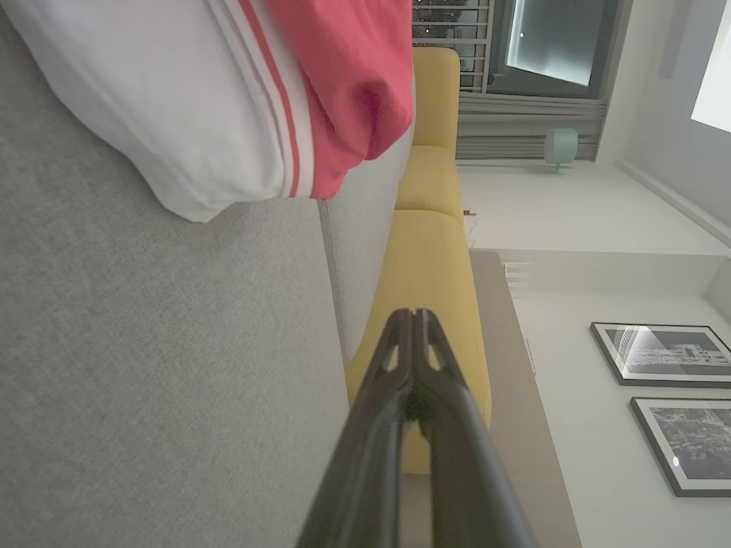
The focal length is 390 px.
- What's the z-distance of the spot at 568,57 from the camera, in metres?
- 3.507 metres
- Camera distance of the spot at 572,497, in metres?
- 1.151 metres
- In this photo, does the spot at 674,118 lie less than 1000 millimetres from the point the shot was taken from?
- no
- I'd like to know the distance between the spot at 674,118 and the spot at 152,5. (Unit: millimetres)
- 3857 millimetres
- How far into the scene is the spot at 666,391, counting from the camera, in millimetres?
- 1460 millimetres
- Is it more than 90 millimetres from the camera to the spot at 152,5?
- yes
